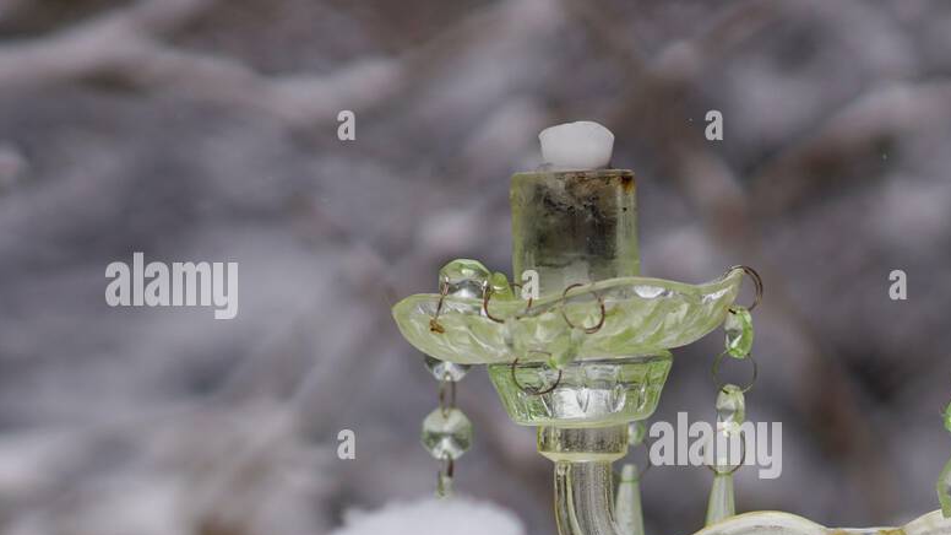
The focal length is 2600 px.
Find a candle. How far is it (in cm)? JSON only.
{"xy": [574, 212], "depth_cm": 54.8}
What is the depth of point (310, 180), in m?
0.841
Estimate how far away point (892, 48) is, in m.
0.845
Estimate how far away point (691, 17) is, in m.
0.844
